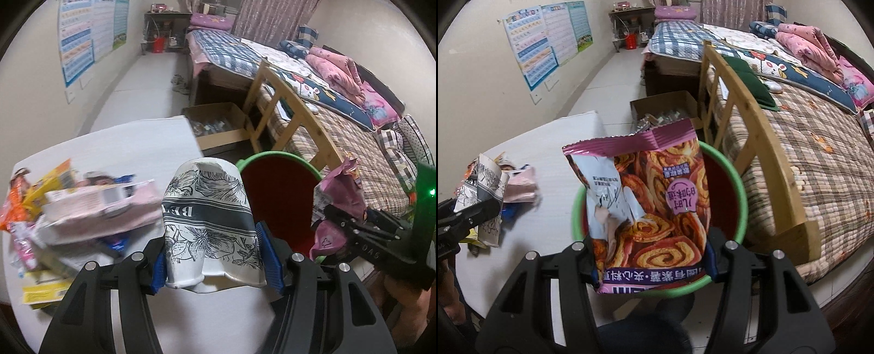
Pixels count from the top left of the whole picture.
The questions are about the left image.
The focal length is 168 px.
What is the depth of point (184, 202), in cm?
9.7
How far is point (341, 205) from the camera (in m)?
0.156
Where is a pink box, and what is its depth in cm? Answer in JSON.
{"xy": [90, 204], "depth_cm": 15.5}
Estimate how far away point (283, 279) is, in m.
0.061
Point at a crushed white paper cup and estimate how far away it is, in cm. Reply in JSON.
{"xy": [210, 215], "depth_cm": 9.8}
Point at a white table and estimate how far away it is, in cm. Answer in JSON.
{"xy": [131, 147], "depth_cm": 30.3}
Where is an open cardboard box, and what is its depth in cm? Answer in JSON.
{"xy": [218, 125], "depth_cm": 86.6}
